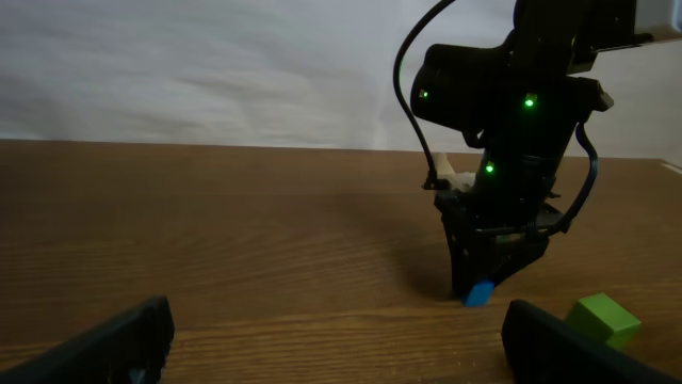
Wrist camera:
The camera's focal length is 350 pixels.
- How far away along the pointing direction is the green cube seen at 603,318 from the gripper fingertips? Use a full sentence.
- To be level with the green cube seen at 603,318, the gripper must still advance 0.117 metres.
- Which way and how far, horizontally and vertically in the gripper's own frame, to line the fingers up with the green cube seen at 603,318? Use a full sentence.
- To center the green cube seen at 603,318 on the tool axis, the gripper moves 0.193 metres to the right and 0.117 metres down.
